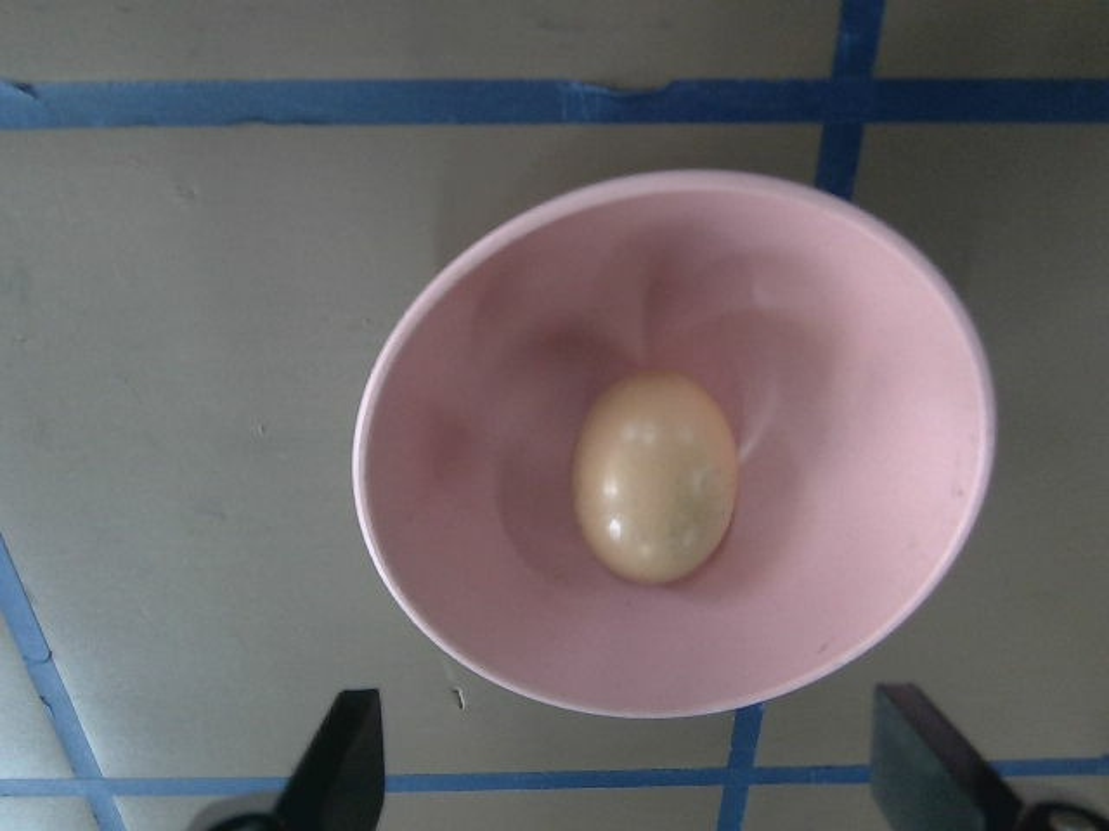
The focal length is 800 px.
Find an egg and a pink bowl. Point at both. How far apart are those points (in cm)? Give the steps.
Egg: at (655, 476), depth ≈ 19.3 cm
Pink bowl: at (453, 433), depth ≈ 19.9 cm
Offset in the image plane ≈ 5.1 cm
Depth offset = 19.9 − 19.3 = 0.6 cm
Total distance = √(offset in the image plane² + depth offset²) = √(5.1² + 0.6²) = 5.1 cm
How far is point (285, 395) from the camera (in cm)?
21.8
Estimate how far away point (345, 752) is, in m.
0.122
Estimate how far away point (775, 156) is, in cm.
19.0
